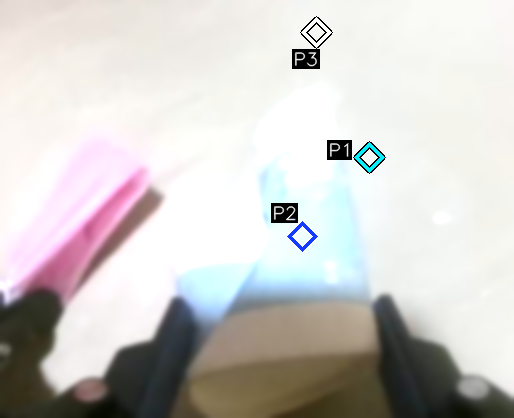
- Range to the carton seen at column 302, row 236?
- The depth is 12.3 cm.
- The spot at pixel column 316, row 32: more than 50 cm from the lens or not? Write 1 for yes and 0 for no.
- 0
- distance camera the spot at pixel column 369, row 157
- Roughly 17.6 cm from the viewpoint.
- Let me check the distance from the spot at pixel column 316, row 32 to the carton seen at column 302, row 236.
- Looks like 16.5 cm.
